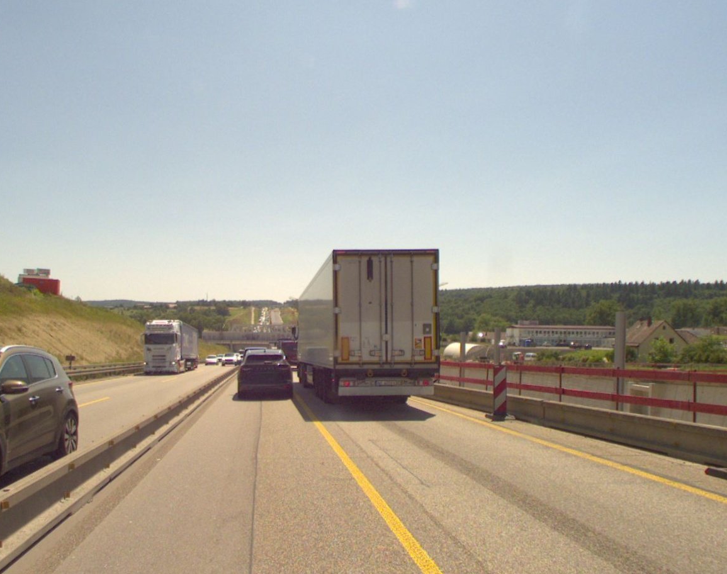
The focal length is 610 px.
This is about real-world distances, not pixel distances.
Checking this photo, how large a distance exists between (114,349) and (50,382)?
196 ft

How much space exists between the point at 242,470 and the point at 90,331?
63.2 m

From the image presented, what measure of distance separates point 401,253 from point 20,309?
44407 mm

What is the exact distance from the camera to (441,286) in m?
15.0

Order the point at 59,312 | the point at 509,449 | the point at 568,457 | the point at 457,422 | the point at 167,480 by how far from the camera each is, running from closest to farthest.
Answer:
the point at 167,480 → the point at 568,457 → the point at 509,449 → the point at 457,422 → the point at 59,312

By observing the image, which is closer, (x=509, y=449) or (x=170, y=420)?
(x=509, y=449)

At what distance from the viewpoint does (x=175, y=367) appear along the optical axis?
42.7 metres

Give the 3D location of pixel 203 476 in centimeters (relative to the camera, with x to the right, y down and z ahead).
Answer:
(-193, 225, 699)

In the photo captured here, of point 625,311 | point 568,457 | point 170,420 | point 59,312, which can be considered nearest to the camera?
point 568,457

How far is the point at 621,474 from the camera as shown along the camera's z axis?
25.7ft

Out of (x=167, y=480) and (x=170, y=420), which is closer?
(x=167, y=480)

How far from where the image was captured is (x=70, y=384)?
8.01 metres

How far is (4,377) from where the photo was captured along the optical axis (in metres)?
6.93

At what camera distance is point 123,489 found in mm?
6163

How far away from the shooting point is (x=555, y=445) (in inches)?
394

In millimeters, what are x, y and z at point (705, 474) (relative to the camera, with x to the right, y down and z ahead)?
(3979, 2229, 7897)

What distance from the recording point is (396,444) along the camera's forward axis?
9.93 metres

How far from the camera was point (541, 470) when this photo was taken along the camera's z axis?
7.91 m

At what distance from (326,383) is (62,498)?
12379 mm

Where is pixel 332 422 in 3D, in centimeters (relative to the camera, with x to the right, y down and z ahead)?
(-69, 281, 1271)

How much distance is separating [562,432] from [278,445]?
530cm

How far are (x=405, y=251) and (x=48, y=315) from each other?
51.4 m

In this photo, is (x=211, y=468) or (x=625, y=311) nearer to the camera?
(x=211, y=468)
